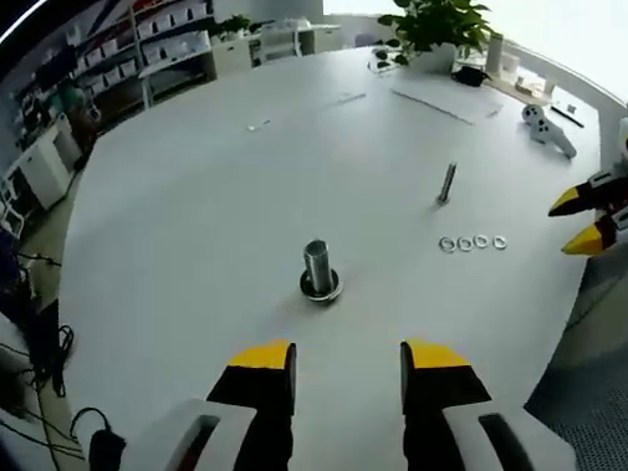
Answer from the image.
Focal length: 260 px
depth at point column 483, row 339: 19.2 cm.
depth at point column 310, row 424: 16.9 cm.
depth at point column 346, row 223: 30.2 cm.
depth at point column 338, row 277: 23.9 cm.
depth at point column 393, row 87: 60.9 cm.
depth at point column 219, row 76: 225.2 cm.
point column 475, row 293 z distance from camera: 22.4 cm.
